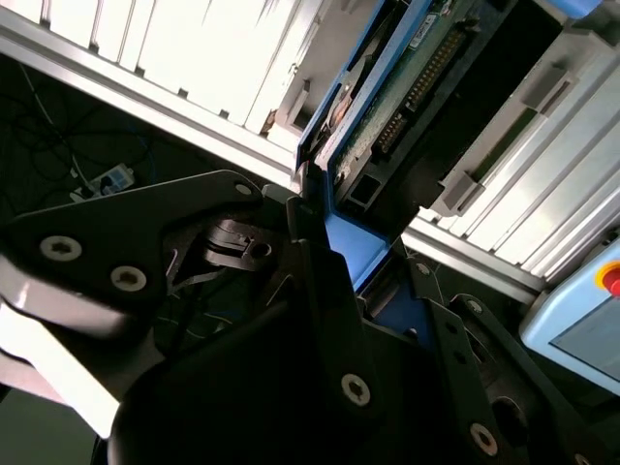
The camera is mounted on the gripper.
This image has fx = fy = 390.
<question>What depth does the camera see the spot at 452,136 at (cm)? Round it.</question>
<answer>about 12 centimetres</answer>
<question>The spot at 579,428 is how far from the spot at 403,211 (cm)? Round it.</question>
<answer>about 8 centimetres</answer>
<question>Not the pixel distance, the real one: how far is the spot at 405,179 from the spot at 38,176 (cm)? Round it.</question>
<answer>about 149 centimetres</answer>
